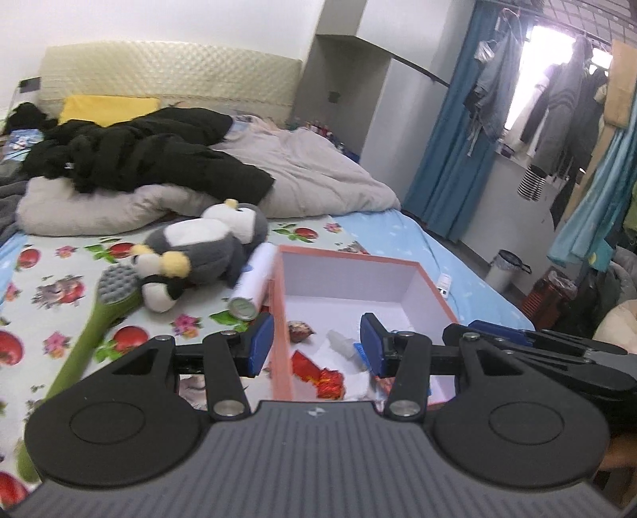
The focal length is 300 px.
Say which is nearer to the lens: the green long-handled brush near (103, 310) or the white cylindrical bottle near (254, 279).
It looks like the green long-handled brush is nearer.
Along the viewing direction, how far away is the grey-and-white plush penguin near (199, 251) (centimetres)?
It's roughly 49.7 cm from the lens.
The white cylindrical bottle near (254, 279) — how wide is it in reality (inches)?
Just about 2.1 in.
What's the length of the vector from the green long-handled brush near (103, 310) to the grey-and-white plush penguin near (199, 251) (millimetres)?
I get 207 mm.
